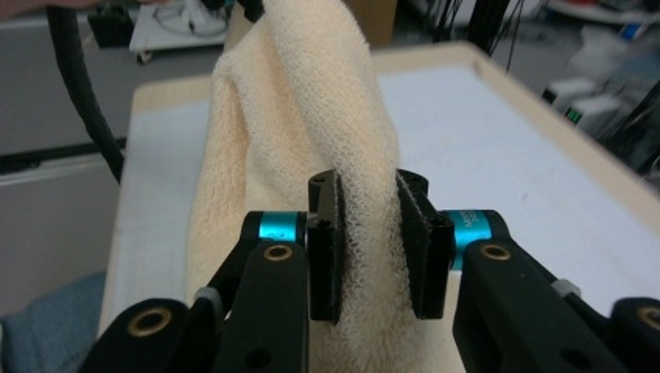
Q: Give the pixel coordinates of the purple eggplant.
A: I can't find the purple eggplant in this picture.
Q: Looking at this photo, would you say pixel (358, 223) is nearer to the camera than pixel (568, 250)?
A: Yes
Q: Locate the towel and estimate the distance from the camera (inches).
A: (304, 94), 4.6 in
